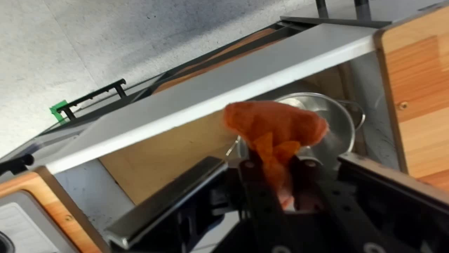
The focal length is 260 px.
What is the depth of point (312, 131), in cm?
13.8
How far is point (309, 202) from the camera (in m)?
0.102
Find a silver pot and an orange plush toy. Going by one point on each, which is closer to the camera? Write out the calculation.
Silver pot: at (335, 144), depth ≈ 26.3 cm
Orange plush toy: at (276, 127), depth ≈ 14.2 cm
Compare the depths: 14.2 < 26.3
Closer: orange plush toy
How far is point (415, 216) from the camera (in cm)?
9.5
